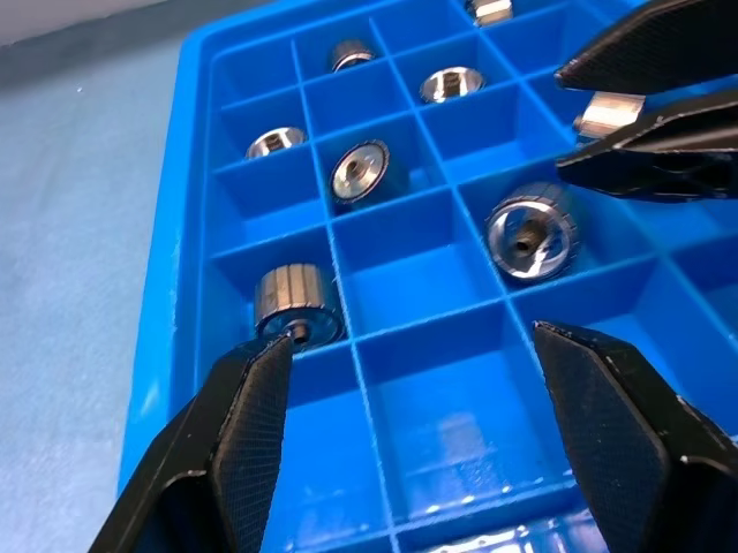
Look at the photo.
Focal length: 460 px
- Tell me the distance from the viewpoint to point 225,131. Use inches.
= 9.7
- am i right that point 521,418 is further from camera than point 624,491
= yep
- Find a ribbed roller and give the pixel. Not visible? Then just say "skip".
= 295,302
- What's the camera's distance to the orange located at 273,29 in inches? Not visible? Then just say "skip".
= skip
